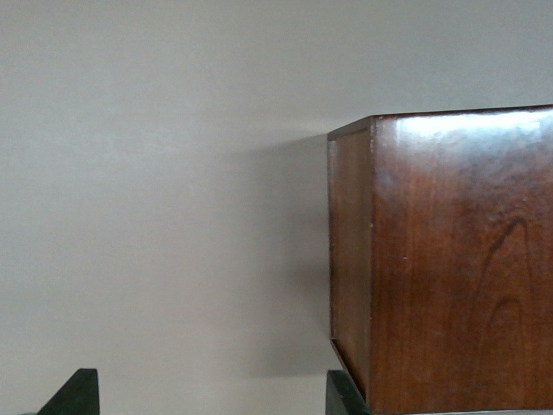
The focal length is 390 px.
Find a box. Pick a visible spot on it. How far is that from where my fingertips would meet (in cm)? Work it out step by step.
Where the fingertips would meet: at (211, 390), depth ≈ 16.4 cm
Box: at (454, 260), depth ≈ 41.9 cm
Forward = object depth - fingertip depth = 41.9 - 16.4 = 25.5 cm
Right of the fingertips ≈ 24.8 cm
Down from the fingertips ≈ -4.5 cm
Distance = √(forward² + right² + down²) = √(25.5² + 24.8² + (-4.5)²) = 35.9 cm
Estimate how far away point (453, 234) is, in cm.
41.4
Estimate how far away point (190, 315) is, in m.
0.66
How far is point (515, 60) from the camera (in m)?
0.58
